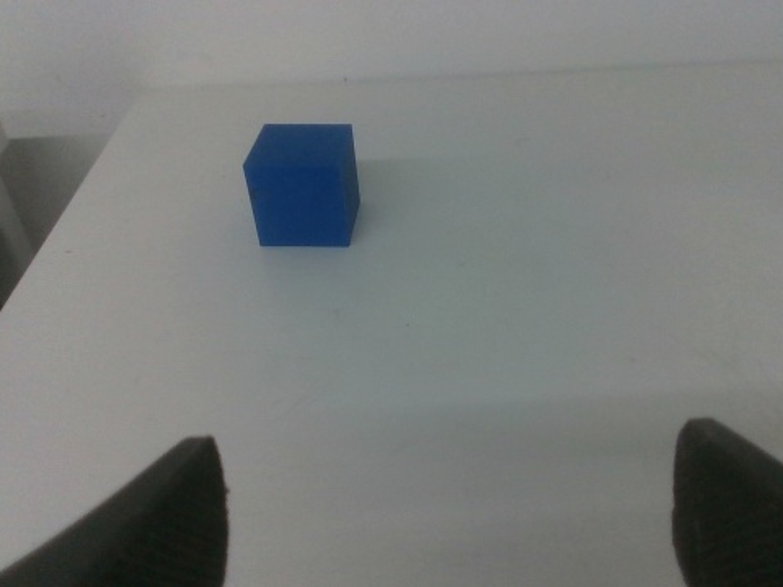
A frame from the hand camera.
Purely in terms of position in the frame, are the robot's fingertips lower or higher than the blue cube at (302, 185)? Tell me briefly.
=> The robot's fingertips are lower in the frame.
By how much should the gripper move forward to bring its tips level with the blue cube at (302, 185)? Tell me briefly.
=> 26.5 centimetres in the pointing direction.
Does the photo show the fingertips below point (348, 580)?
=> No.
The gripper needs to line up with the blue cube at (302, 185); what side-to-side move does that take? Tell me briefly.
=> 6.8 centimetres left, roughly.
